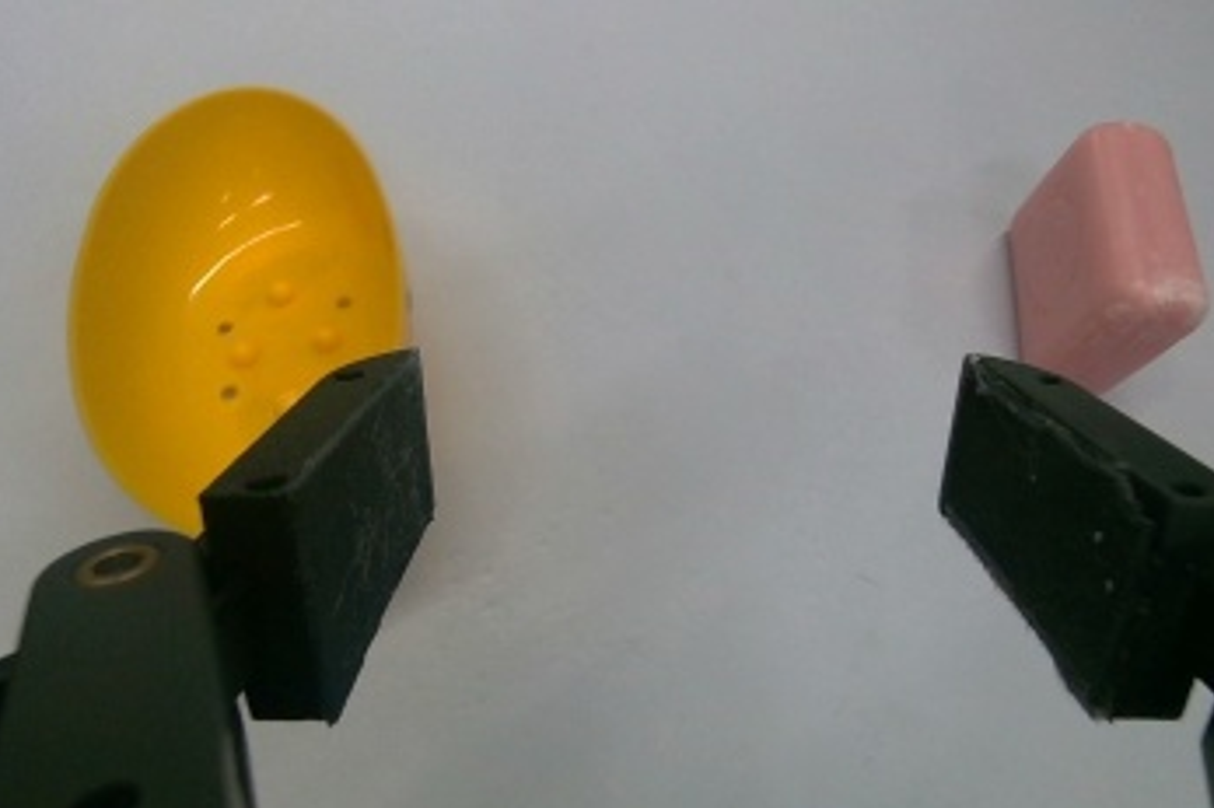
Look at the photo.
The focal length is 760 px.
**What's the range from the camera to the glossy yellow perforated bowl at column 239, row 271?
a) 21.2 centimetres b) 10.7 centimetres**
a

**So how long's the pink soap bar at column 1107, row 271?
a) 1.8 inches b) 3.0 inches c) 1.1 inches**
b

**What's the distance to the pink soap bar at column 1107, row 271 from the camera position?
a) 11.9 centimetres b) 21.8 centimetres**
b

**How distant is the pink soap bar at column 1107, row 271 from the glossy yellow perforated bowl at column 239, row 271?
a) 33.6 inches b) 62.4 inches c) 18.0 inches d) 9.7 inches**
d

